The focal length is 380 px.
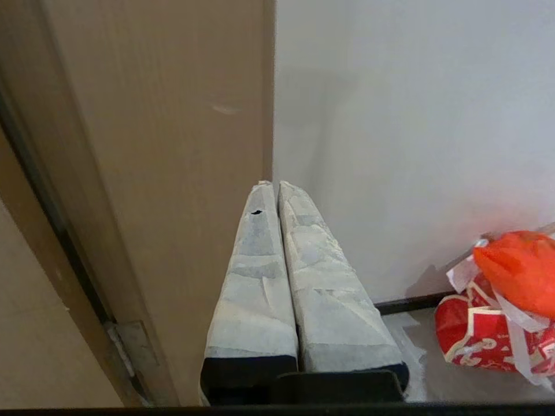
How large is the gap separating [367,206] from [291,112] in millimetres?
266

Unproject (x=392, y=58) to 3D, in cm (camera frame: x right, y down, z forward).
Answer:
(16.1, -21.2, 55.3)

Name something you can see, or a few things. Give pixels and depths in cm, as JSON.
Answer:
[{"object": "red-and-white bag", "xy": [484, 341], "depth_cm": 77.9}]

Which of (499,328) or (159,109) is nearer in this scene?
(159,109)

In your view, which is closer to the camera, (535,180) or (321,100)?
(321,100)

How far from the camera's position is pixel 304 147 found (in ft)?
2.02

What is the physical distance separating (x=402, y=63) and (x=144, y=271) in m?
0.47

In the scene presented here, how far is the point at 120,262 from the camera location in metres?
0.48

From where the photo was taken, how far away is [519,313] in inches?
29.36

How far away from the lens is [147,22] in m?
0.30

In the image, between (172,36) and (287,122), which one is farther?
(287,122)

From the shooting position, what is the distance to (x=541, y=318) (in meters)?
0.73

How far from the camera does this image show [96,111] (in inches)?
13.43

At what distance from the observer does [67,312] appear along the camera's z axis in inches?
16.64

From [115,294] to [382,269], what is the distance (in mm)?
596

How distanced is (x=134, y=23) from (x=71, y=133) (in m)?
0.13

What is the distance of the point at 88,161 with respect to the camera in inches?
14.79

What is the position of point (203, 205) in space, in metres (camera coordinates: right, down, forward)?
(-0.088, -0.002, 0.439)
